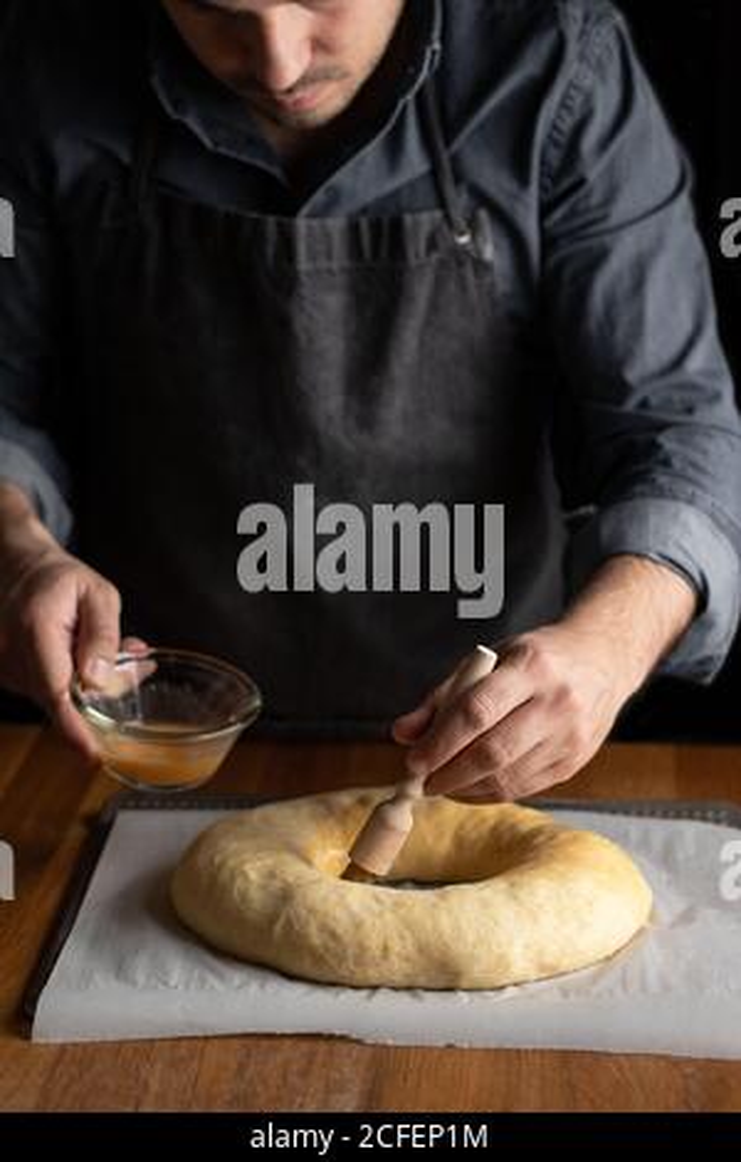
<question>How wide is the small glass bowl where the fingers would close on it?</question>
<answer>I'd estimate 0.11 meters.</answer>
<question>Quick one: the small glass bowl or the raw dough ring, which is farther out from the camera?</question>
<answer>The small glass bowl, it's more distant.</answer>
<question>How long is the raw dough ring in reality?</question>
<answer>It comes to about 0.28 meters.</answer>
